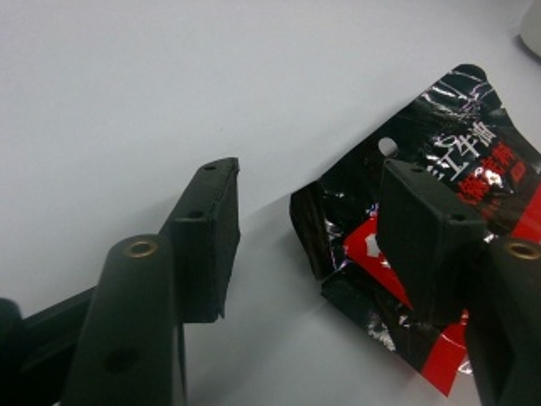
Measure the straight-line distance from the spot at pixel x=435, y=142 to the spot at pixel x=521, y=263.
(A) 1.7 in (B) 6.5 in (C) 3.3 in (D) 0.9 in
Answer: (C) 3.3 in
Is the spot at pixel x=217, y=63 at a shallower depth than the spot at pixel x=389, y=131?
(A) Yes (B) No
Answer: (B) No
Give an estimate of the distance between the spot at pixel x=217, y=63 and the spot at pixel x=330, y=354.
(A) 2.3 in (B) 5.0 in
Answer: (B) 5.0 in
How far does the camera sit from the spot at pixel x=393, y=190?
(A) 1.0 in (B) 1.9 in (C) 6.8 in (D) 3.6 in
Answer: (D) 3.6 in
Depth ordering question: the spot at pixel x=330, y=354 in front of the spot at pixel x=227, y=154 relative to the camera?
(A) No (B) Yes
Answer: (B) Yes
